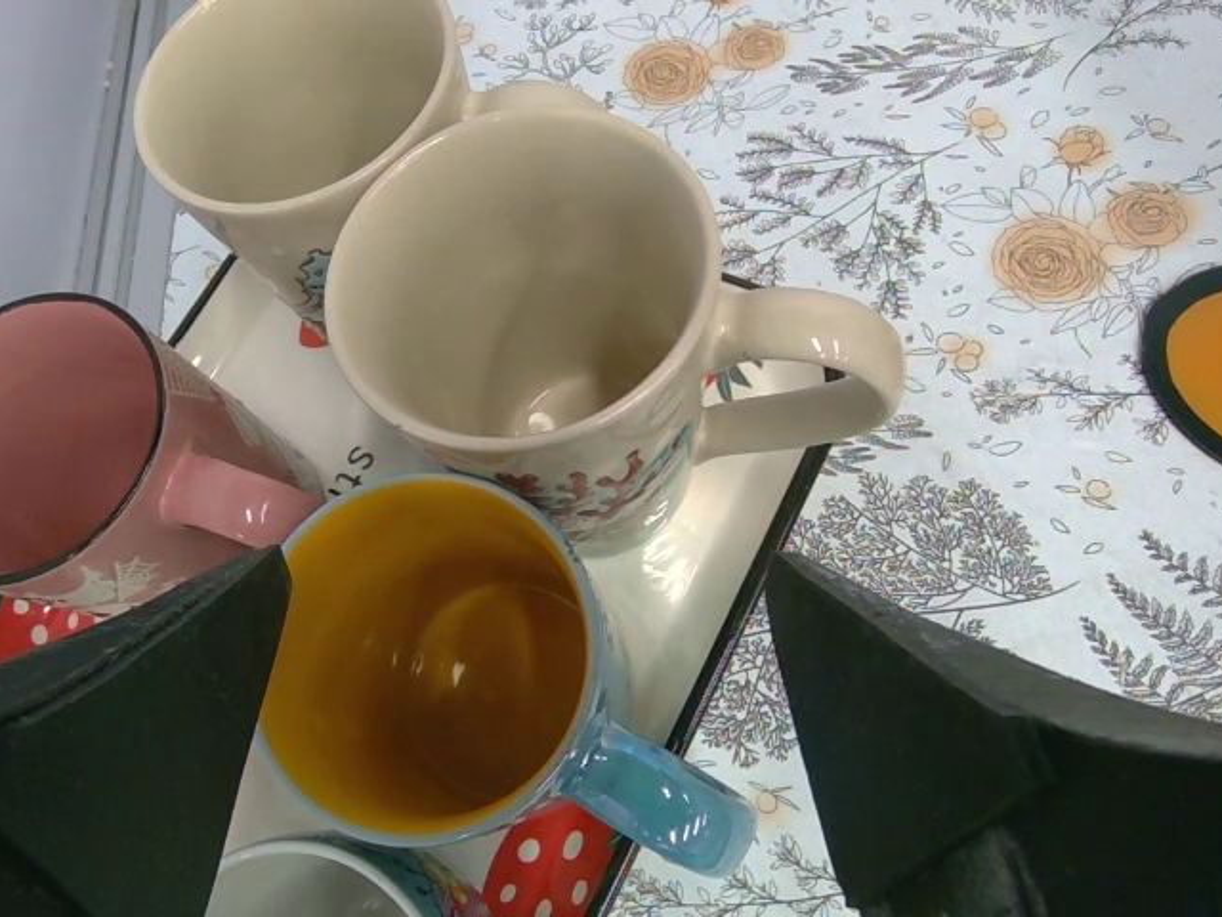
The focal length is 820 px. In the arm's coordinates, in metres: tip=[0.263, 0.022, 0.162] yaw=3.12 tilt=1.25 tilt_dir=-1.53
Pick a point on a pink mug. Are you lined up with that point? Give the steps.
Pink mug: at (83, 476)
Going straight down, the gripper lands at: (607, 676)
Offset right in the picture ≈ -0.162 m
Offset up in the picture ≈ 0.058 m
Picture right, in the arm's axes = (cos(yaw), sin(yaw)) = (cos(3.12), sin(3.12)) = (-1.000, 0.022)
Picture up, in the arm's axes = (-sin(yaw), cos(yaw)) = (-0.022, -1.000)
Move = offset right · picture right + offset up · picture up = -0.162 · (-1.000, 0.022) + 0.058 · (-0.022, -1.000) = (0.161, -0.062) m
New position = tip + move = (0.263, 0.022) + (0.161, -0.062) = (0.424, -0.040) m
Distance to move = √(0.161² + (-0.062)²) = 0.173 m
Lined up (within 0.02 m)? 0.173 ≥ 0.02, so no
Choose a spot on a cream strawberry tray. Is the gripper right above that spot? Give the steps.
Cream strawberry tray: at (680, 587)
Going straight down, the gripper lands at: (607, 676)
Offset right in the picture ≈ 0.027 m
Offset up in the picture ≈ 0.031 m
Picture right, in the arm's axes = (cos(yaw), sin(yaw)) = (cos(3.12), sin(3.12)) = (-1.000, 0.022)
Picture up, in the arm's axes = (-sin(yaw), cos(yaw)) = (-0.022, -1.000)
Move = offset right · picture right + offset up · picture up = 0.027 · (-1.000, 0.022) + 0.031 · (-0.022, -1.000) = (-0.028, -0.030) m
New position = tip + move = (0.263, 0.022) + (-0.028, -0.030) = (0.235, -0.008) m
Distance to move = √((-0.028)² + (-0.030)²) = 0.041 m
Lined up (within 0.02 m)? 0.041 ≥ 0.02, so no
